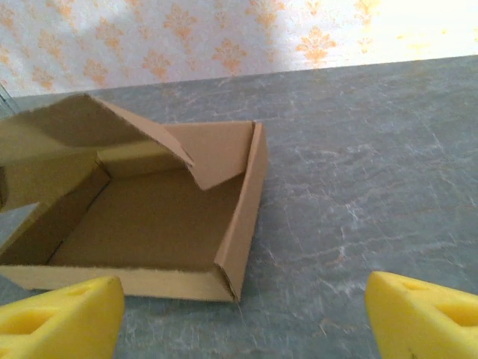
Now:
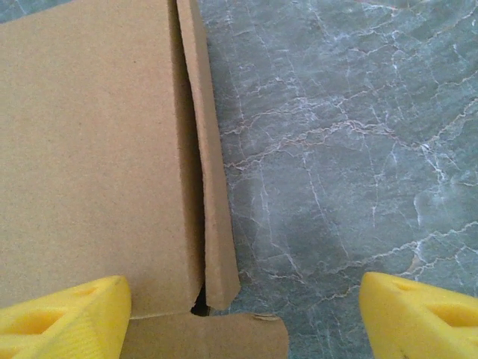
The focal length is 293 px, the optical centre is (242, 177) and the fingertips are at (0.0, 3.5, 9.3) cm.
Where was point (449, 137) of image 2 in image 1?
[360, 202]
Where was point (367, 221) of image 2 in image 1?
[315, 236]
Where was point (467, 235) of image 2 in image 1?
[368, 244]
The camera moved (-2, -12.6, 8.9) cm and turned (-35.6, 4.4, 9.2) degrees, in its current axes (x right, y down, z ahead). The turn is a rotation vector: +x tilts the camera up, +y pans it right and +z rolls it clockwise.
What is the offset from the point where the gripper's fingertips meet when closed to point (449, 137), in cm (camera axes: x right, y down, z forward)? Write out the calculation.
In image 1: (360, 202)
Lens distortion: small
Without the rotation = (360, 202) rotated by (35.6, -4.4, -9.2) degrees = (339, -16)
Shift in y = -16 − 137 = -153 px
Pixels from centre = -16 − 177 = -193 px
Depth = (focal length × move down − pixels from centre × move ahead) / shift = (293 × (-12.6) − (-193) × 8.9) / (-153) = (-3691.8 − (-1717.7)) / (-153) = -1974.1 / (-153) = 12.9 cm
Right of the camera ≈ 9.3 cm
Down from the camera ≈ -1.8 cm
From the fingertips = (right, down, depth) − fingertips = (9.3, -1.8, 12.9) − (0.0, 3.5, 9.3) = (9.3, -5.3, 3.6) cm
Is that point where the fingertips would close? no
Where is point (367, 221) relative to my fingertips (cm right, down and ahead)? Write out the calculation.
In image 1: (315, 236)
Lens distortion: small
Without the rotation = (315, 236) rotated by (35.6, -4.4, -9.2) degrees = (289, 34)
Shift in y = 34 − 221 = -187 px
Pixels from centre = 34 − 177 = -143 px
Depth = (focal length × move down − pixels from centre × move ahead) / shift = (293 × (-12.6) − (-143) × 8.9) / (-187) = (-3691.8 − (-1272.7)) / (-187) = -2419.1 / (-187) = 12.9 cm
Right of the camera = (x − centre x) × depth / focal length = (367 − 242) × 12.9 / 293 = 5.5 cm
Down from the camera = (y − centre y) × depth / focal length = (221 − 177) × 12.9 / 293 = 1.9 cm
From the fingertips = (right, down, depth) − fingertips = (5.5, 1.9, 12.9) − (0.0, 3.5, 9.3) = (5.5, -1.6, 3.6) cm
Is that point where the fingertips would close? no
